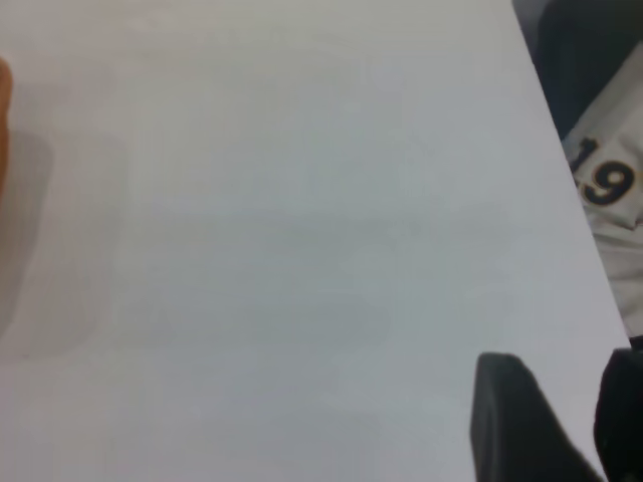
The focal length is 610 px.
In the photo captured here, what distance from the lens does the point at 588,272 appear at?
0.496m

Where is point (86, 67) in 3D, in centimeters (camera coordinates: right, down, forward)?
(-20.9, -16.3, 56.4)

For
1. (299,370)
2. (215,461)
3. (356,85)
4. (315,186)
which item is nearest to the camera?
(215,461)

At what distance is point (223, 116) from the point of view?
54.8 cm

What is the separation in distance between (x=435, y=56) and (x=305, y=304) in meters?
0.304

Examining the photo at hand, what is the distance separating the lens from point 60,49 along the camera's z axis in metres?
0.572

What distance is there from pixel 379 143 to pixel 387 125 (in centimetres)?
2.3

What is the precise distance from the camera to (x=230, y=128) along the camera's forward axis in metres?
0.542

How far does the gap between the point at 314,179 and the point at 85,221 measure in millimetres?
187

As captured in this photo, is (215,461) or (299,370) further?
(299,370)

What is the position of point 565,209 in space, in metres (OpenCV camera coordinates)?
(0.213, -0.031, 0.527)

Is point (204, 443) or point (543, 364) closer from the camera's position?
point (204, 443)

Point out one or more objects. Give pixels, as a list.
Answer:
- basket (3, 96)

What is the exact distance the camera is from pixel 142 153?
20.46 inches

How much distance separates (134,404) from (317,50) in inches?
14.69

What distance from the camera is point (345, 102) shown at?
56.8 centimetres

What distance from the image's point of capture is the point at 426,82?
59.0cm

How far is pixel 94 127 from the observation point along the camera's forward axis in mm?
529
